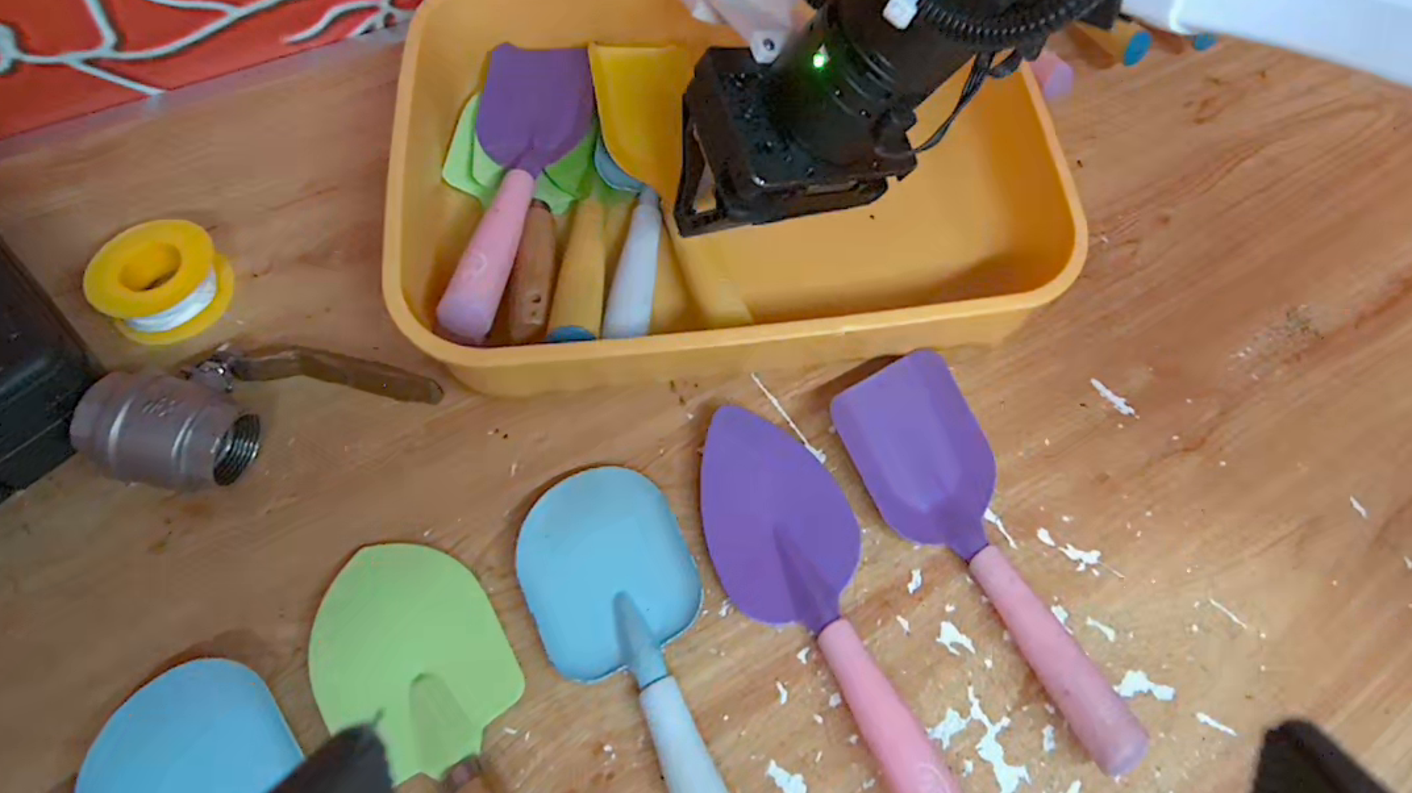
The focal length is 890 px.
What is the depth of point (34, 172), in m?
0.498
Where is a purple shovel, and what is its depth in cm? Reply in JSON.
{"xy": [912, 433], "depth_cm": 45.9}
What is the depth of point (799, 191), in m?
0.373
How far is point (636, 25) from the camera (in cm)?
56.7
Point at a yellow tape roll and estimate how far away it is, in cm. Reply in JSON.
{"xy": [158, 279], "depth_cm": 46.4}
